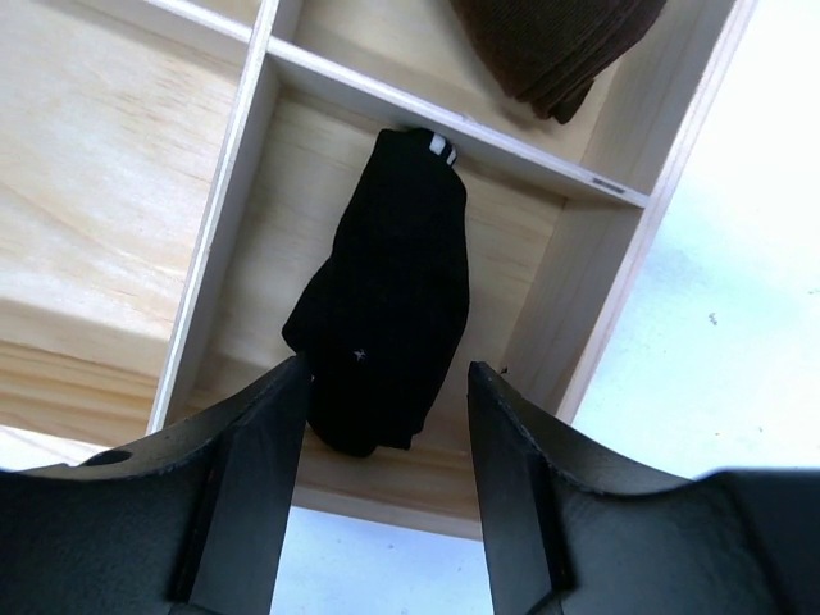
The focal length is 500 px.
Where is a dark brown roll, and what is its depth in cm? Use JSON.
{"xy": [564, 44], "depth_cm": 12.2}
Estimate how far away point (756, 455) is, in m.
0.23
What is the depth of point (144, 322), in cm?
16.6
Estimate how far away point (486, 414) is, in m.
0.11
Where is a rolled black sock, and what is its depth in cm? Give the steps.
Location: (386, 295)
Opposite edges: (324, 441), (455, 150)
Size in the image = √((455 − 324)² + (441 − 150)²) = 319 px
Actual size ≈ 10.0 cm
Distance from the camera = focal length × actual size ÷ size in the image = 500 × 10.0 ÷ 319 = 15.7 cm
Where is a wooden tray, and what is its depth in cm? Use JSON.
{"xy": [117, 206], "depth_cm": 15.5}
